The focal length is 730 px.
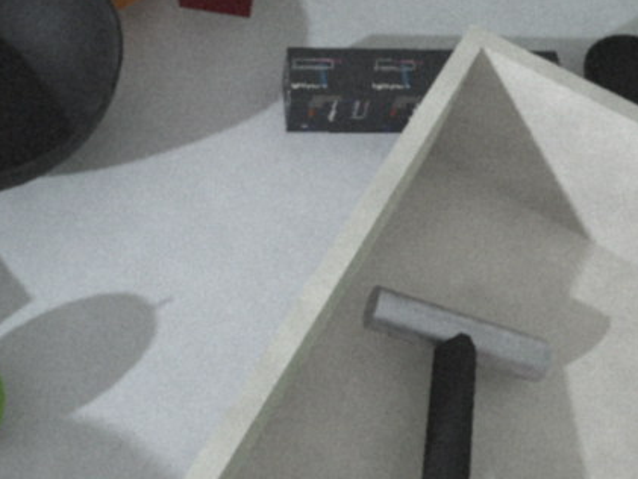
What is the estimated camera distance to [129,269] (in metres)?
0.462

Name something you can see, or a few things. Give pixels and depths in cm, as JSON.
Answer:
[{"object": "hammer", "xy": [447, 455], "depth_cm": 39.0}]

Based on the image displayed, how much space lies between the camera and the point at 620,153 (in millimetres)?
438

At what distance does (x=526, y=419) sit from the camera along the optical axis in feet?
1.487

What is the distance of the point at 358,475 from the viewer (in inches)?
16.71

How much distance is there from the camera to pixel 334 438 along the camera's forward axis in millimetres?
431
